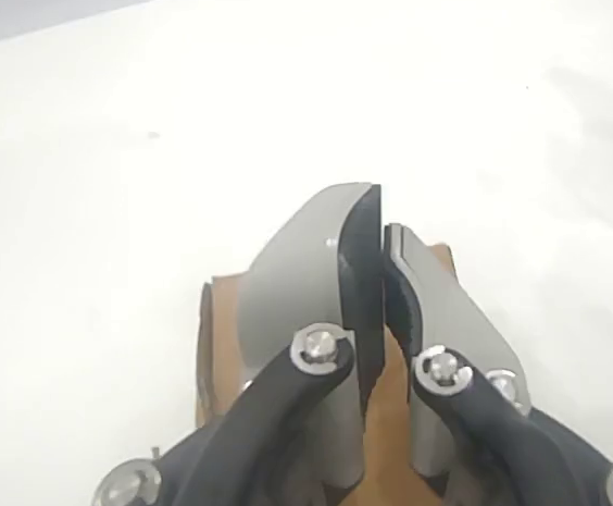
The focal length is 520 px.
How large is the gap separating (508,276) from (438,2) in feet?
0.935

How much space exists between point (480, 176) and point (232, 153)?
0.155m

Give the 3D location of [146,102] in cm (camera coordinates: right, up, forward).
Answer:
(-11.2, 10.5, 38.0)

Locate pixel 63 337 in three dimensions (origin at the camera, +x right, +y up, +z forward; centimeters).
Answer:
(-11.6, -4.1, 26.9)

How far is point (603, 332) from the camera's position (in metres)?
0.229

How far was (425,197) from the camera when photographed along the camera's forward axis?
0.965 ft

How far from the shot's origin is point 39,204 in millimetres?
329

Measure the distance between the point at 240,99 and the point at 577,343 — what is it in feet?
0.880

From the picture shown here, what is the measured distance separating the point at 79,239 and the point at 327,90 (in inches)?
7.30

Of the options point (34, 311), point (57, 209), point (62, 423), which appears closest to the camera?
point (62, 423)

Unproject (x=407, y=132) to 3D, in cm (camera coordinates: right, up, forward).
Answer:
(6.5, 7.8, 33.0)

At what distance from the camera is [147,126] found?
363 millimetres

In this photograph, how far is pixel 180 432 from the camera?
23.2 cm

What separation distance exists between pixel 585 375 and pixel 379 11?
33.8 cm

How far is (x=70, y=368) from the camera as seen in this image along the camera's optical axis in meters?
0.258

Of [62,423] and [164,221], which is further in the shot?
[164,221]

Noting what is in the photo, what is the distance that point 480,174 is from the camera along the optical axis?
11.78 inches

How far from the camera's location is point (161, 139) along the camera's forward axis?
1.157 feet

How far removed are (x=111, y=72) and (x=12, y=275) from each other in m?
0.186

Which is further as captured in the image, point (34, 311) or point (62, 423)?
point (34, 311)

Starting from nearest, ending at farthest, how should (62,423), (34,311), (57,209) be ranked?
(62,423) < (34,311) < (57,209)

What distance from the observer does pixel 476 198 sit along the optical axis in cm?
28.8

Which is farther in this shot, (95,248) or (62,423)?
(95,248)
